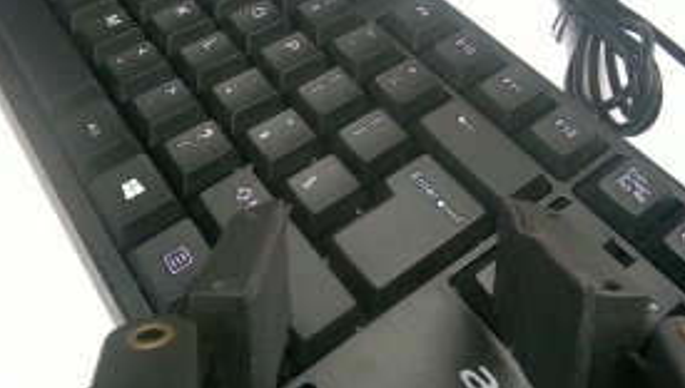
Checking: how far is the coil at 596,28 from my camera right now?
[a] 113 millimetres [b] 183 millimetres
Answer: [b] 183 millimetres
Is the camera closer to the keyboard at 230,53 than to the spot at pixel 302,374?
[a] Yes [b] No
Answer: [b] No
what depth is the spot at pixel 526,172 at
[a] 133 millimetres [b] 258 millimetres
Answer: [a] 133 millimetres
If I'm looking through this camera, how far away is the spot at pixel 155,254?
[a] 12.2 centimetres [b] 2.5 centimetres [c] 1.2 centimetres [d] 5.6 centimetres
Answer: [a] 12.2 centimetres
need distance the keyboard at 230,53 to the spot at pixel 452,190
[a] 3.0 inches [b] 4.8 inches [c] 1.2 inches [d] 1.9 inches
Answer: [a] 3.0 inches
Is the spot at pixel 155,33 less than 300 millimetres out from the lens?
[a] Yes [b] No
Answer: [a] Yes
